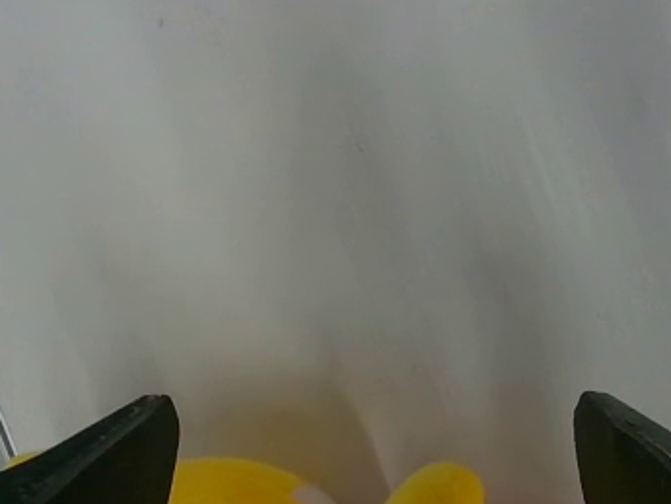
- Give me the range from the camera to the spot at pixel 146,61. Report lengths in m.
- Roughly 0.25 meters.
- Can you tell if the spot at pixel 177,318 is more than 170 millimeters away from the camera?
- Yes
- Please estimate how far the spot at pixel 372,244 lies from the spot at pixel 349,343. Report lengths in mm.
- Looks like 32 millimeters.
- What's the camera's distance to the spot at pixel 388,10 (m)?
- 0.21 meters or so.
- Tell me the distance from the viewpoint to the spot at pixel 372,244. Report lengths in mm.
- Around 220 millimeters.
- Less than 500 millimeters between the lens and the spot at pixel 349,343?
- Yes
